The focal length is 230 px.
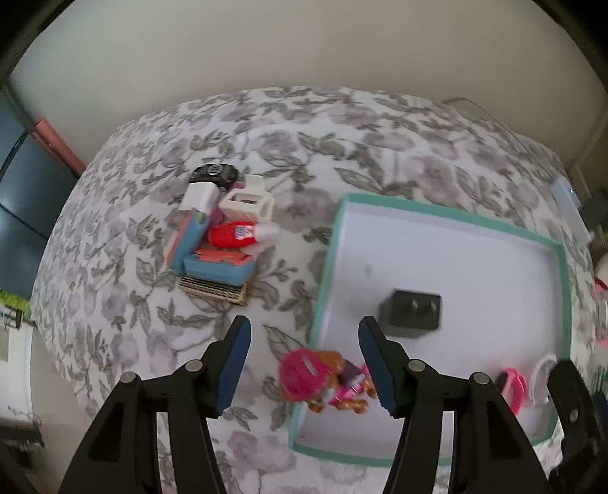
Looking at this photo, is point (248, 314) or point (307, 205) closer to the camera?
point (248, 314)

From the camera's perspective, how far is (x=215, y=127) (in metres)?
0.35

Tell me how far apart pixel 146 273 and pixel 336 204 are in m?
0.25

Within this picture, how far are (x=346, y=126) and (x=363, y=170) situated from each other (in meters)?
0.09

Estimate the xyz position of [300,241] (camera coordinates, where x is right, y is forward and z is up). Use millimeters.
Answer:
(-3, 236, 20)

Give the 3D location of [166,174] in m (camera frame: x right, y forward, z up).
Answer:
(-0.231, 0.326, 0.146)

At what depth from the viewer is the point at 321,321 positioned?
0.18 meters

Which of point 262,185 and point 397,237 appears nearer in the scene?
point 397,237

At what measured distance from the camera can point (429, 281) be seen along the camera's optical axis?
196 mm

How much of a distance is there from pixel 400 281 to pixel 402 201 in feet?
0.25

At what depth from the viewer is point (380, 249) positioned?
216 millimetres

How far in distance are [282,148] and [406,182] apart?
6.55 inches

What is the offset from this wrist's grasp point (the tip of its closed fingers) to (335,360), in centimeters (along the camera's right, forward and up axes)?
(2.0, 0.5, -2.7)

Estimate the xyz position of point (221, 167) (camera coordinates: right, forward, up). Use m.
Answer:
(-0.102, 0.263, 0.118)

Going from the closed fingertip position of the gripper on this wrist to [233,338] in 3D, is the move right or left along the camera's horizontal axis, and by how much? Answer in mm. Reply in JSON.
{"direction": "left", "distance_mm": 29}

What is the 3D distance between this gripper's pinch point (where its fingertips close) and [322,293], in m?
0.05

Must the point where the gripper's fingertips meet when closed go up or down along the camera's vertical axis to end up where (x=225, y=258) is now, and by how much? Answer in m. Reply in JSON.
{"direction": "up", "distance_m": 0.038}

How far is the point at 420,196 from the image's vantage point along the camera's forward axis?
233 millimetres

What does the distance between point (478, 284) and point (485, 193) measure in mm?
127

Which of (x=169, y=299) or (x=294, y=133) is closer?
(x=169, y=299)

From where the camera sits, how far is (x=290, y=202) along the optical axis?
10.09 inches

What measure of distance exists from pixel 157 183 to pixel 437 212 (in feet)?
1.34

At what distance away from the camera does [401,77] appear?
30.4cm

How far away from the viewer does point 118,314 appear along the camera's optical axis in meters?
0.24

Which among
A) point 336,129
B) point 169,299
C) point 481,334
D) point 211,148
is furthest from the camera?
point 211,148

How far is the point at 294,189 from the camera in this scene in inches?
10.30

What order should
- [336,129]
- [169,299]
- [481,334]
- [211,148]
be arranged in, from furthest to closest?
1. [211,148]
2. [336,129]
3. [169,299]
4. [481,334]
